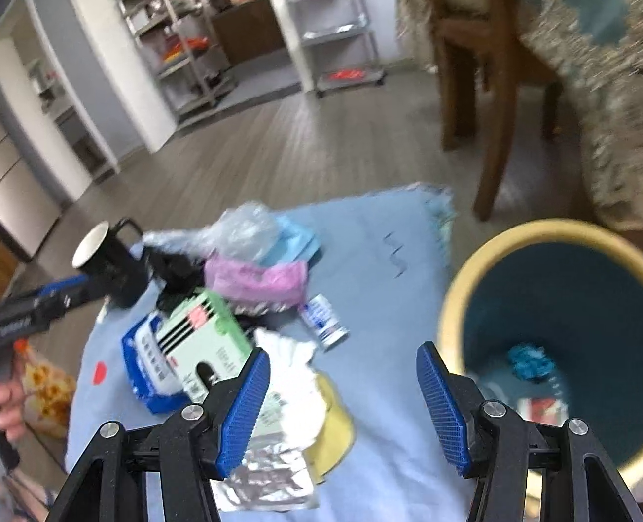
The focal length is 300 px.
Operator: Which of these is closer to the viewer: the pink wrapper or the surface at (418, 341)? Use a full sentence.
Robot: Between the pink wrapper and the surface at (418, 341), the one more in the foreground is the surface at (418, 341).
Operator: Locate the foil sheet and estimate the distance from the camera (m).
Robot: (266, 483), 0.187 metres
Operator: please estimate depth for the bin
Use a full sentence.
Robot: Relative to the camera, the bin sits at a depth of 0.221 metres.
